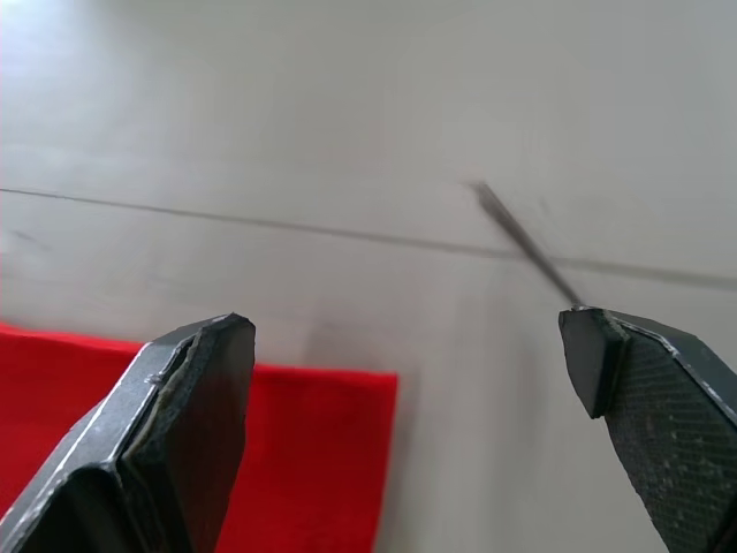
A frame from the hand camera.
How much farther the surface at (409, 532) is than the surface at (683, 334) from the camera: 1.5 inches.
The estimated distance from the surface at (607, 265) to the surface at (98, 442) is 5.7 inches.
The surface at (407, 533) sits 4.4 inches from the camera.
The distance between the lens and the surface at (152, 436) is 2.3 inches.
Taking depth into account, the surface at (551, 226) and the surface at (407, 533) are 4.2 inches apart.
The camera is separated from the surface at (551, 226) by 6.1 inches.
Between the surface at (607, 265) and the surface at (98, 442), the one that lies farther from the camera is the surface at (607, 265).
